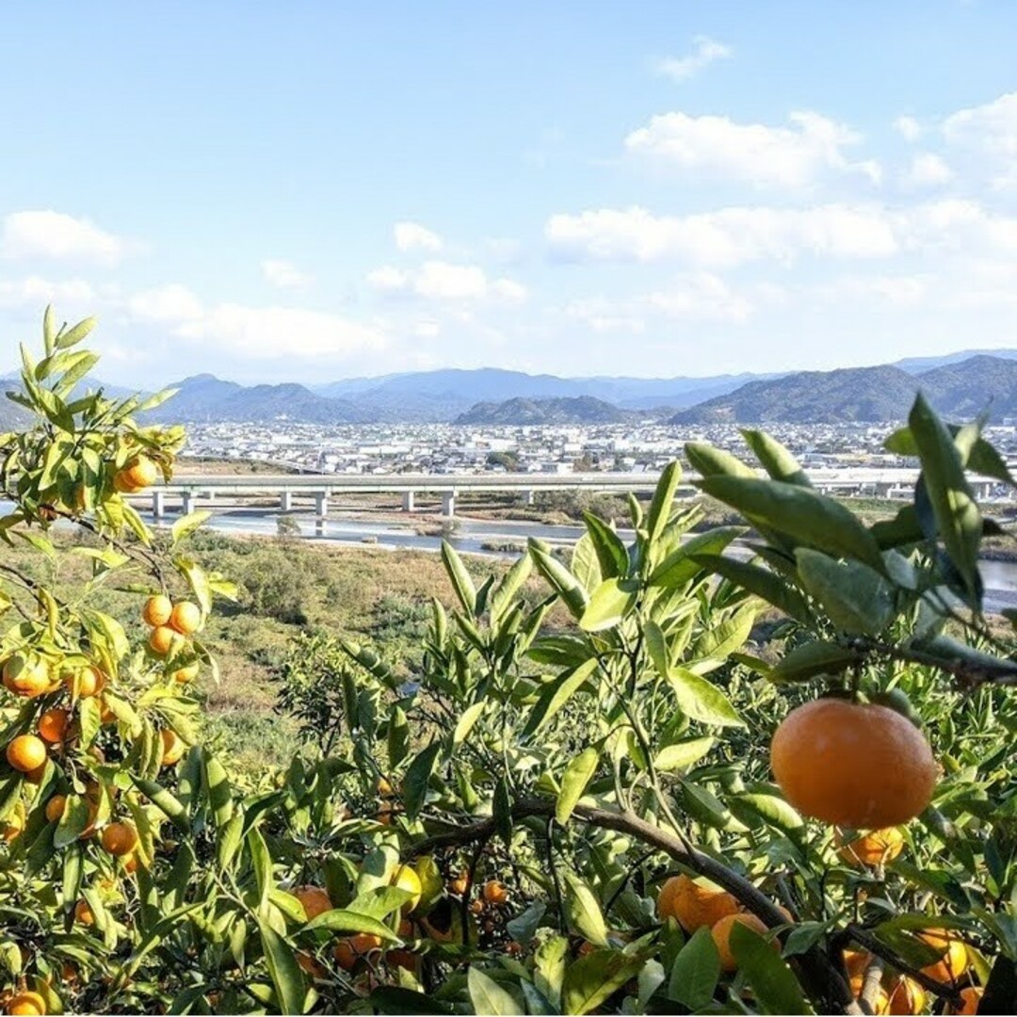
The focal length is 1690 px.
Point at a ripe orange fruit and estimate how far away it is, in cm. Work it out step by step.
Position in the image: (853, 764)
Opposite edges: (772, 741), (935, 786)
Size in the image = sqrt((935 - 772)^2 + (786 - 741)^2) = 169 px
True size: about 7.1 cm
Distance from the camera = focal length * true size / size in the image = 1690 * 7.1 / 169 = 71.0 cm
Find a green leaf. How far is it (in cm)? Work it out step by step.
Position in the image: (948, 494)
Opposite edges: (919, 393), (978, 605)
Size in the image = sqrt((978 - 919)^2 + (605 - 393)^2) = 220 px
True size: about 8.0 cm
Distance from the camera = focal length * true size / size in the image = 1690 * 8.0 / 220 = 61.5 cm
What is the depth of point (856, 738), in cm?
70.4
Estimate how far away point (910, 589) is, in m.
0.635
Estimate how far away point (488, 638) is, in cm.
100.1
